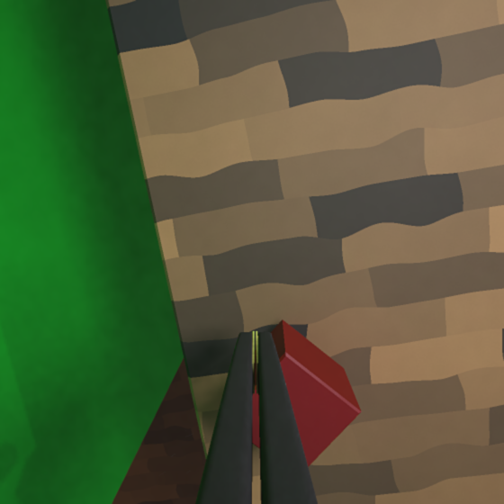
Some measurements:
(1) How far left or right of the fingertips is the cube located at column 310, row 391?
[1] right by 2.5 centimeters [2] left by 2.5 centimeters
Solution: 1
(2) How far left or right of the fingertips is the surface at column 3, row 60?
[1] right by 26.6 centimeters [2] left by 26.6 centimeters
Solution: 2
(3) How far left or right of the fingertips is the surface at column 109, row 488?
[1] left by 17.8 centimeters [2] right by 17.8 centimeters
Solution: 1
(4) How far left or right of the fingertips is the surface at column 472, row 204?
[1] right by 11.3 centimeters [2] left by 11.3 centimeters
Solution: 1
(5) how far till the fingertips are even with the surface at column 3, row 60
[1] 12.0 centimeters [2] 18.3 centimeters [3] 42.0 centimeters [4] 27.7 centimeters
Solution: 4
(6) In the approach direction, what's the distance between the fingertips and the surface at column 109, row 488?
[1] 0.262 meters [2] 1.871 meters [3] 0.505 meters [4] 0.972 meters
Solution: 1
